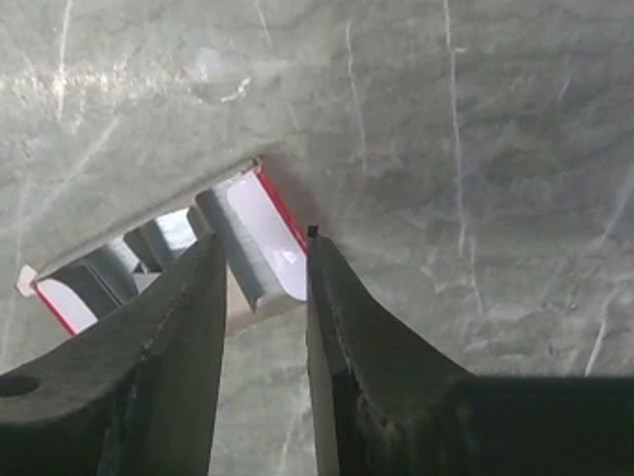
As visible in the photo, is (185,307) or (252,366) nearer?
(185,307)

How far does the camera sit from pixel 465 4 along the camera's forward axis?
6.32 inches

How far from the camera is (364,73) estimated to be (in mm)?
169

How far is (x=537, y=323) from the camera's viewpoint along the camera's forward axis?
0.200 meters

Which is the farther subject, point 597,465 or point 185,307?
point 185,307

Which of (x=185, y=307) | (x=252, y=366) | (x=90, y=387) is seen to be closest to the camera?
(x=90, y=387)

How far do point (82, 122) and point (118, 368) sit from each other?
111mm

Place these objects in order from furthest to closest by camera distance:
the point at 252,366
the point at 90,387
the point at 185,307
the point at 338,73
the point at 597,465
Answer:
the point at 252,366
the point at 338,73
the point at 185,307
the point at 90,387
the point at 597,465

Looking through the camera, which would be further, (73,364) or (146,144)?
(146,144)

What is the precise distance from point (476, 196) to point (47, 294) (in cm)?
11.3

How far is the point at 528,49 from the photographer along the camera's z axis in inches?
6.50

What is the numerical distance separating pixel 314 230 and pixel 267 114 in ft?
0.109

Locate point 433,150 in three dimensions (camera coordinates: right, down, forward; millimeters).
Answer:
(28, -21, 178)

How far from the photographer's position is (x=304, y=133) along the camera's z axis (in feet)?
0.580

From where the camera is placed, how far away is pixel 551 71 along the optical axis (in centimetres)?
16.7

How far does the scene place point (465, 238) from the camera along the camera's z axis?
0.619ft

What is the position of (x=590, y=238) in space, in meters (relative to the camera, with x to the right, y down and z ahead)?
(0.068, 0.000, 0.187)

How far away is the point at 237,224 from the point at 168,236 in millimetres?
20

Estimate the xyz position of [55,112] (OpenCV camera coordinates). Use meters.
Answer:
(-0.065, -0.031, 0.176)

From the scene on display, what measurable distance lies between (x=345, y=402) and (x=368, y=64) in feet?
0.359

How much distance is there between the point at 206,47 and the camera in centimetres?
16.7

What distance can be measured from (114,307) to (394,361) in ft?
0.418

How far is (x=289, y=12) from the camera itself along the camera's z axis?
0.533 feet
